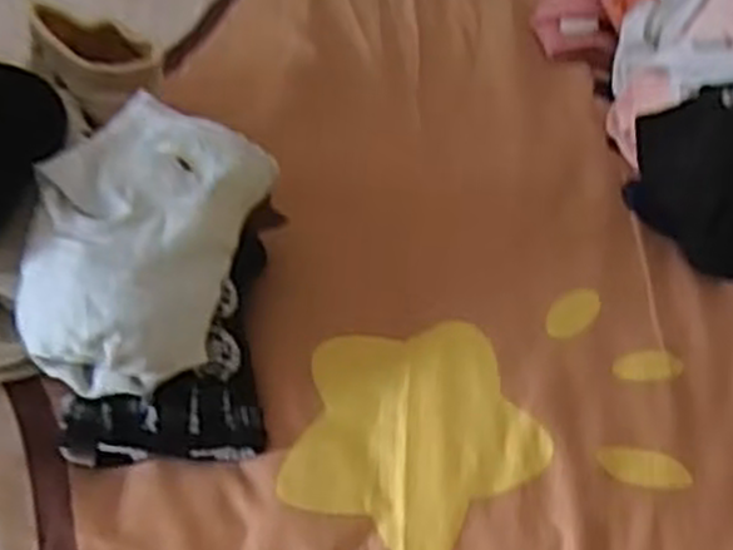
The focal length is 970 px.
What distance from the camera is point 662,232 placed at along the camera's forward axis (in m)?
0.50

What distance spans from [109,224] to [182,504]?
0.362 ft

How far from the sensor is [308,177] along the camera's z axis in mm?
509

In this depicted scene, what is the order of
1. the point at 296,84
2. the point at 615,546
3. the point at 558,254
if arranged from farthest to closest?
the point at 296,84 → the point at 558,254 → the point at 615,546

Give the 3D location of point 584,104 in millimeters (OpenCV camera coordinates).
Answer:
(132, -102, 583)

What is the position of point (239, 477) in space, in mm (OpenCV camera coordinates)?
(-49, 79, 379)

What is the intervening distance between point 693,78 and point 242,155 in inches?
10.43

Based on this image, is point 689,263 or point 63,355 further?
point 689,263

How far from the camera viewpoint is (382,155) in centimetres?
53.2

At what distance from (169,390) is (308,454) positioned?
60mm

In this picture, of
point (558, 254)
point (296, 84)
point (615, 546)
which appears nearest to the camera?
point (615, 546)

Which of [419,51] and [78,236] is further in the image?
[419,51]

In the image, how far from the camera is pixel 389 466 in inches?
15.18

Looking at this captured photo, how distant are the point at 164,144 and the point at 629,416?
0.22 m

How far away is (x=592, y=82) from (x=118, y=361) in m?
0.37

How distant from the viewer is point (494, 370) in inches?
16.20

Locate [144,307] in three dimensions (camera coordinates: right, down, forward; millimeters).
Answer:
(-80, 12, 361)

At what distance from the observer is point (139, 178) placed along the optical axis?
15.51 inches

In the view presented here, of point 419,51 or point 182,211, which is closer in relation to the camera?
point 182,211

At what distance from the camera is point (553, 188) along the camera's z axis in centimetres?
51.6

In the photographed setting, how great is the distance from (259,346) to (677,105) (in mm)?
268

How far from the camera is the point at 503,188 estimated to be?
1.689 ft

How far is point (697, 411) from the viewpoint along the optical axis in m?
0.41
